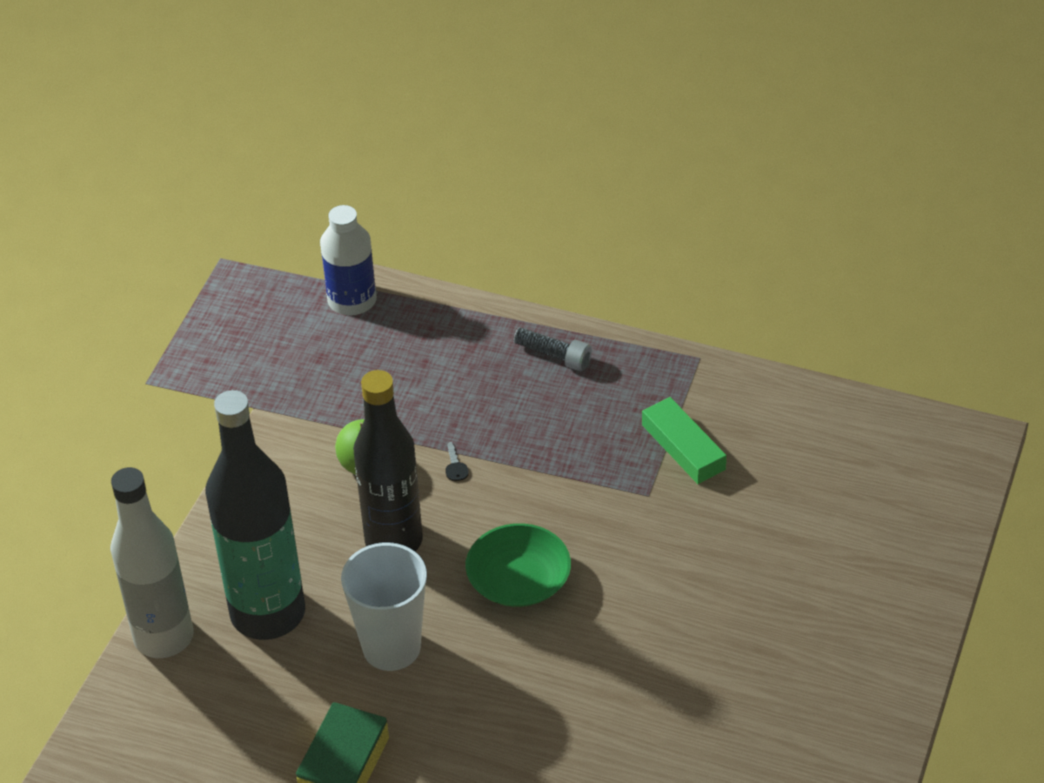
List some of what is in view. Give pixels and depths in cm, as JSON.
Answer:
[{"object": "bottle", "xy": [348, 264], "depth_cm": 248.6}]

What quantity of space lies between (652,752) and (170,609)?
1.574 feet

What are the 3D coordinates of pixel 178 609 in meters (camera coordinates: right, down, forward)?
(-0.331, 0.210, 2.187)

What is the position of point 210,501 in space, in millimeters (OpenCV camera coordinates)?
(-290, 102, 2109)

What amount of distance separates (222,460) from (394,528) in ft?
0.797

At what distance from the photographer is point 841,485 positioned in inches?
92.55

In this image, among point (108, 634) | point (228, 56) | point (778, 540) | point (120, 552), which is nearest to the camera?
point (120, 552)

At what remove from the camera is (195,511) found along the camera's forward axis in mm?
2350

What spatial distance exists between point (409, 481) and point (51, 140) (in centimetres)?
221.9

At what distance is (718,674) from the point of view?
218.9cm

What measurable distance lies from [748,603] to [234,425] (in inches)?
21.85

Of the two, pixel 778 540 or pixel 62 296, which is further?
pixel 62 296

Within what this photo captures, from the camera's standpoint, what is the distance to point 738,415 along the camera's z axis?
2.422m

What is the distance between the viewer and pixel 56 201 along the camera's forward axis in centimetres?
411.5

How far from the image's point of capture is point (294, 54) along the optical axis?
4.392 metres

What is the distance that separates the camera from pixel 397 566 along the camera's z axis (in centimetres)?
218.3

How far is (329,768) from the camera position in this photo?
208.8 cm
